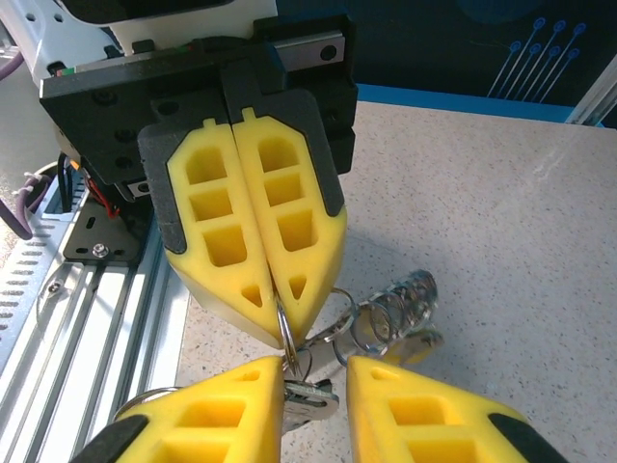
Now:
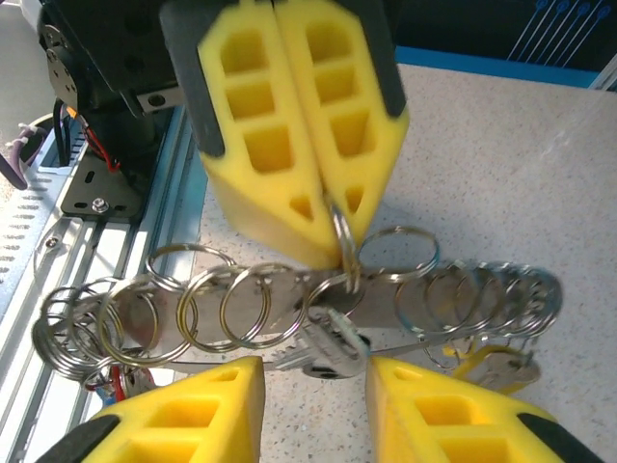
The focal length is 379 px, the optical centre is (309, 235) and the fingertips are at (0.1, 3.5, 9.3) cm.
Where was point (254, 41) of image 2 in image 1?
[216, 155]
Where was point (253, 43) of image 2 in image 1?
[214, 156]
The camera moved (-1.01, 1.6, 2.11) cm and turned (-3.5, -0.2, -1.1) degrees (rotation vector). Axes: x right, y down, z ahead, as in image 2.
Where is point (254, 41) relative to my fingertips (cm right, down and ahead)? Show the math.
Same point in image 1: (216, 155)
Lens distortion: small
With the camera's turn undone = (216, 155) rotated by (3.5, 0.2, 1.1) degrees = (218, 129)
Shift in y = 129 - 41 = 88 px
Pixels from centre = 129 - 235 = -106 px
Depth = (focal length * move down - pixels from centre * move ahead) / shift = (379 * 1.6 - (-106) * 2.11) / 88 = (606.4 - (-223.66)) / 88 = 830.06 / 88 = 9.4 cm
Right of the camera = (x - centre x) * depth / focal length = (254 - 309) * 9.4 / 379 = -1.4 cm
Down from the camera = (y - centre y) * depth / focal length = (41 - 235) * 9.4 / 379 = -4.8 cm
Offset = (right, down, depth) - fingertips = (-1.4, -4.8, 9.4) - (0.1, 3.5, 9.3) = (-1.5, -8.3, 0.1) cm
Between the fingers? no
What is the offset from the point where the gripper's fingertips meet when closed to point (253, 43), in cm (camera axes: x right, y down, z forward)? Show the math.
Same point in image 1: (214, 156)
Lens distortion: small
With the camera's turn undone = (214, 156) rotated by (3.5, 0.2, 1.1) degrees = (216, 130)
Shift in y = 130 - 43 = 87 px
Pixels from centre = 130 - 235 = -105 px
Depth = (focal length * move down - pixels from centre * move ahead) / shift = (379 * 1.6 - (-105) * 2.11) / 87 = (606.4 - (-221.55)) / 87 = 827.95 / 87 = 9.5 cm
Right of the camera = (x - centre x) * depth / focal length = (253 - 309) * 9.5 / 379 = -1.4 cm
Down from the camera = (y - centre y) * depth / focal length = (43 - 235) * 9.5 / 379 = -4.8 cm
Offset = (right, down, depth) - fingertips = (-1.4, -4.8, 9.5) - (0.1, 3.5, 9.3) = (-1.5, -8.3, 0.2) cm
Between the fingers? no
